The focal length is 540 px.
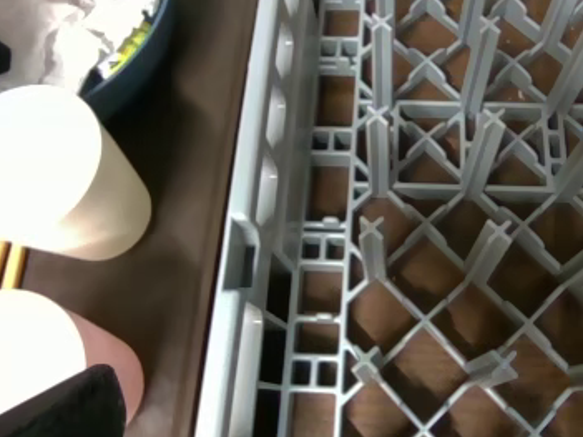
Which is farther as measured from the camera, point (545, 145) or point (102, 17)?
point (102, 17)

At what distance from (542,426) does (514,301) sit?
0.213ft

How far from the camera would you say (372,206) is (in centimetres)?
31.2

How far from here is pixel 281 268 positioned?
28.1cm

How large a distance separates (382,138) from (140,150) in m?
0.174

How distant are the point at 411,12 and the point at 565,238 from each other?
0.175m

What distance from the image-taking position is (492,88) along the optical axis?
317 millimetres

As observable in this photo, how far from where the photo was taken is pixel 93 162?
0.259 m

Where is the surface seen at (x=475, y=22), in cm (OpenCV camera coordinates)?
(11.2, -11.9, 31.2)

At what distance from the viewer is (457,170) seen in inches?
11.95

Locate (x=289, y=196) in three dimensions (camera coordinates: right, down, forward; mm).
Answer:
(0, -11, 289)

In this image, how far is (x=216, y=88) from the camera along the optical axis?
0.362 meters

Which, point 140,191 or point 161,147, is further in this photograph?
point 161,147

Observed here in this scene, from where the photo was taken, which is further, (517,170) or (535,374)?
(517,170)

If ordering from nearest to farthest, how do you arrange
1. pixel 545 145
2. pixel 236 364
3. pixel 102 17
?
pixel 236 364
pixel 545 145
pixel 102 17

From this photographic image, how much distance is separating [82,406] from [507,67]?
0.304 metres

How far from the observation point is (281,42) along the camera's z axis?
284mm

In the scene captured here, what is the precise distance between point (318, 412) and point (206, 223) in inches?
4.98

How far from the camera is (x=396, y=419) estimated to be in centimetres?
27.8

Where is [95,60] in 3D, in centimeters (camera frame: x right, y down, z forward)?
(-11.7, -9.6, 34.9)

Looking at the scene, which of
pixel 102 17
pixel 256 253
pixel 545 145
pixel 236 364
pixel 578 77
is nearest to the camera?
pixel 236 364

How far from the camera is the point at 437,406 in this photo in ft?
0.908

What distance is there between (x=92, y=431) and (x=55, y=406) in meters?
0.012
